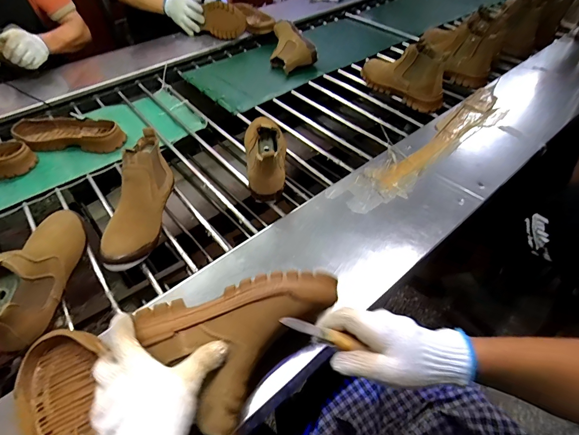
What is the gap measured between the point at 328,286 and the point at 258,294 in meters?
0.094

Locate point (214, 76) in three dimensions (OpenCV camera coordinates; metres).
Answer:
(-0.255, -0.483, 1.138)

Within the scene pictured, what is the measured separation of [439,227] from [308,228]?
0.810 ft

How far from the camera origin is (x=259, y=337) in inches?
16.21

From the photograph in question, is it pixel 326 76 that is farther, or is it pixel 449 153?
pixel 326 76

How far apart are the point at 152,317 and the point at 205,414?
0.131m

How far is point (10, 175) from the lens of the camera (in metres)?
0.809

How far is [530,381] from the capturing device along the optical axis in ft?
1.230

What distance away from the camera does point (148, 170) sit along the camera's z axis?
25.43 inches

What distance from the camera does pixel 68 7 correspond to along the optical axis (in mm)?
1245

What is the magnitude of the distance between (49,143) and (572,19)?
1.872 m

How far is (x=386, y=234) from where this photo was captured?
0.617m

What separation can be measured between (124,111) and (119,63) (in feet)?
1.322

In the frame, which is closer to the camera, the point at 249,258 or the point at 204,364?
the point at 204,364

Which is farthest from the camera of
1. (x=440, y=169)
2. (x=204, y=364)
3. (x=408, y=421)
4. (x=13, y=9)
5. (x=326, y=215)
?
(x=13, y=9)

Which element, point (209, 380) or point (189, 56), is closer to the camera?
point (209, 380)

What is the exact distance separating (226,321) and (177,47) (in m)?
1.271

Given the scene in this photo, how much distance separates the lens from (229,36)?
1.261m

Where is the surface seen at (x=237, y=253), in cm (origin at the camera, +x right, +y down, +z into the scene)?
(-9.4, 6.5, 60.1)

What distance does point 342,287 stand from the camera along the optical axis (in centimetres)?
54.7

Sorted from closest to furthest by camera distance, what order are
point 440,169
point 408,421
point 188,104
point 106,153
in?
point 408,421 < point 440,169 < point 106,153 < point 188,104

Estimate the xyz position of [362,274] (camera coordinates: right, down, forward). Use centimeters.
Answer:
(12.3, 9.6, 56.6)

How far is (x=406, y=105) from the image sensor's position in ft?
3.169
